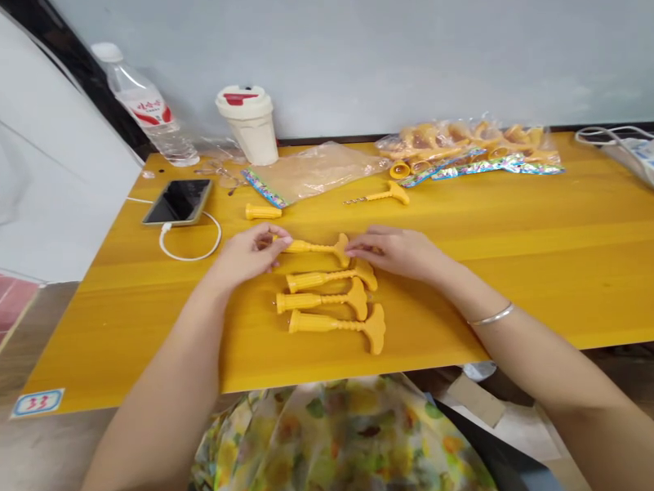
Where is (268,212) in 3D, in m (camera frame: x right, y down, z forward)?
(-0.094, -0.070, 0.432)

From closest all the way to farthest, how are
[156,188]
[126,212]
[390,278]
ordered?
[390,278] < [126,212] < [156,188]

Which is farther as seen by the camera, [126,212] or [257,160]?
[257,160]

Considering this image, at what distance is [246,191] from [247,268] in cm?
25.5

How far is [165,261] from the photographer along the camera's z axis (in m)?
0.379

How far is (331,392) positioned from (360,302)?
0.678 feet

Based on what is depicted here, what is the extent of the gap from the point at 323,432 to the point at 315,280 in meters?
0.297

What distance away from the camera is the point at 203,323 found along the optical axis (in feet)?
0.882

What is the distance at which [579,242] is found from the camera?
384mm

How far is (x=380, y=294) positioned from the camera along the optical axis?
0.334m

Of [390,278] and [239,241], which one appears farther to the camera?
[390,278]

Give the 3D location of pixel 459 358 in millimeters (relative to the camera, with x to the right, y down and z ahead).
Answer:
(156, 175, 287)

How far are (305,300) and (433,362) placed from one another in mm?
177

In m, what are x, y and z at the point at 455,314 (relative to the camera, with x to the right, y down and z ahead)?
(0.165, 0.117, 0.316)

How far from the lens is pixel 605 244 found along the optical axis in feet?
1.237

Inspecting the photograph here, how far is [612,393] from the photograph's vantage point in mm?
220

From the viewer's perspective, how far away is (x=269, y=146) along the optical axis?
0.510m

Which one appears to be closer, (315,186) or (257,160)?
(315,186)

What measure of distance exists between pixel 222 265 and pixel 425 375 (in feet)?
3.190

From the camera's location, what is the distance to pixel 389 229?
31.5cm

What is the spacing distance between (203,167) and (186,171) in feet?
0.114

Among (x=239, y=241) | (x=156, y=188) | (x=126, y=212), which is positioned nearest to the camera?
(x=239, y=241)

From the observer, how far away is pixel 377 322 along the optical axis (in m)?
0.309
